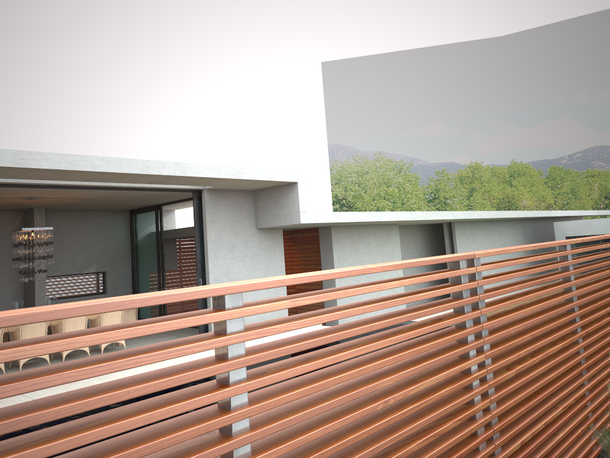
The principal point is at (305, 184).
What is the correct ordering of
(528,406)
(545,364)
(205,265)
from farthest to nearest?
(205,265) > (545,364) > (528,406)

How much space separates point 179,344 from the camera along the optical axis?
171 centimetres

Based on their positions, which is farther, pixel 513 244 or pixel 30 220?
pixel 513 244

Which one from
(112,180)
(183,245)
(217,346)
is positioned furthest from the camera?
(183,245)

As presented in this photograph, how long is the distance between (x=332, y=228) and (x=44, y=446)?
13.3 m

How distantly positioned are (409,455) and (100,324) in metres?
9.14

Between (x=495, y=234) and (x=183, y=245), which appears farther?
(x=495, y=234)

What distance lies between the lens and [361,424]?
2.34 meters

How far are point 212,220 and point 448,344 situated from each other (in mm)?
9112

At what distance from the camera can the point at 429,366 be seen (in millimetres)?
2685

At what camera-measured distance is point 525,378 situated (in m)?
3.49

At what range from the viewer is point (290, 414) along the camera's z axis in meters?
2.00

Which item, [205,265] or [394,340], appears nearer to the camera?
[394,340]

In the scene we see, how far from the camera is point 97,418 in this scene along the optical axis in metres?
1.56

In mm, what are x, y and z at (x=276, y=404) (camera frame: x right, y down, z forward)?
(-104, 803, 1931)

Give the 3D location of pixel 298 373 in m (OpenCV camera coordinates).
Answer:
(-0.02, 0.73, 2.03)

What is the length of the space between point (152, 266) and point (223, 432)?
43.9 ft

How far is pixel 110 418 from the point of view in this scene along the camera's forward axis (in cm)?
154

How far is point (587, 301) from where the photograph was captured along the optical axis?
15.1 ft

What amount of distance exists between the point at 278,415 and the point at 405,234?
1831 cm

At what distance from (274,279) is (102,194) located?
1021 centimetres

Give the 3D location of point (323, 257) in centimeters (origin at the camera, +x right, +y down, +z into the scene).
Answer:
(51, 203, 1475)

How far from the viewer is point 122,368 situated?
1.53m
